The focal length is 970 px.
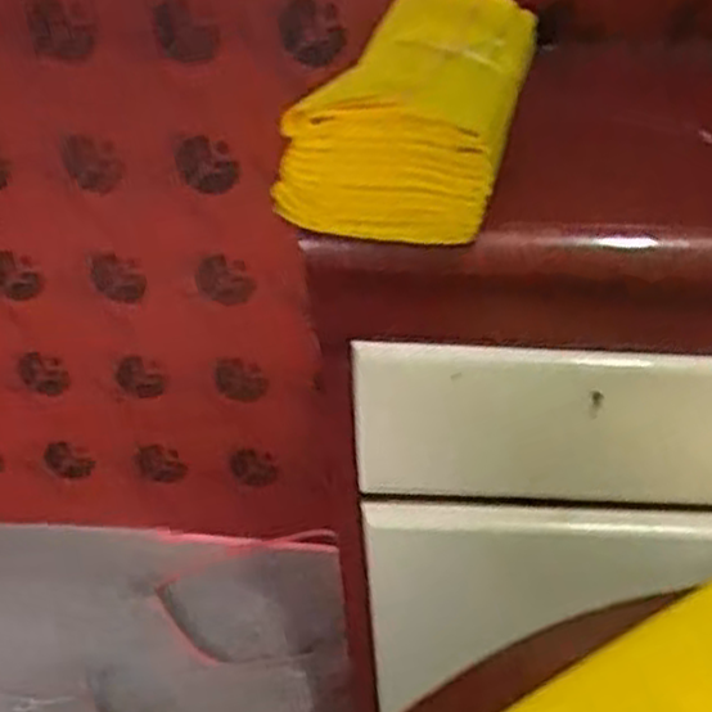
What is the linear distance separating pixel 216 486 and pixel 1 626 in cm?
34.7

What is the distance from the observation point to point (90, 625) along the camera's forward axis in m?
1.414

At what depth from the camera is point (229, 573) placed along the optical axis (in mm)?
1427

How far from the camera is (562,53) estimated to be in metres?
1.046

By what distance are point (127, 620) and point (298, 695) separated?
0.301 metres

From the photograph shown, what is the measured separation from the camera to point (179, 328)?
4.409ft

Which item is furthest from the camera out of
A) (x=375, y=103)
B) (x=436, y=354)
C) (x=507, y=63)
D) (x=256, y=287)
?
(x=256, y=287)

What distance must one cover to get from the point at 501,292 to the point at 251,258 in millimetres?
698

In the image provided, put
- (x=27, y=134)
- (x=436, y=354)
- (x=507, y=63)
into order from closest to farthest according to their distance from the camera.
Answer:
1. (x=436, y=354)
2. (x=507, y=63)
3. (x=27, y=134)

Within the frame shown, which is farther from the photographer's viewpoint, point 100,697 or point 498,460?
point 100,697

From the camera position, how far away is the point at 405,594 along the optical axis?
0.783m

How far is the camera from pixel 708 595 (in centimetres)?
61.9

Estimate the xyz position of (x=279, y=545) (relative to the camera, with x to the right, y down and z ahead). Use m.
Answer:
(-0.115, 0.286, 1.468)

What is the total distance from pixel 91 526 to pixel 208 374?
1.163 feet

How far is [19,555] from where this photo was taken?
5.007ft

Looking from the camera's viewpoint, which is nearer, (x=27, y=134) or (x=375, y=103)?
(x=375, y=103)

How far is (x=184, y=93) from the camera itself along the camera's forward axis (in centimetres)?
116.0

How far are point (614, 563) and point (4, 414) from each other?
1.004m

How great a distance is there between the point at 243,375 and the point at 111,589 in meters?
0.399

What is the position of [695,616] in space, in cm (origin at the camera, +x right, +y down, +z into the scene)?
(21.7, 16.6, 59.6)

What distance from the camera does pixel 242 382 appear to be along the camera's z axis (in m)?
1.349

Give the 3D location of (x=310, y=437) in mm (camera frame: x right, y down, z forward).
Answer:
(-66, 120, 1435)

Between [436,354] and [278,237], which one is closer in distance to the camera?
[436,354]
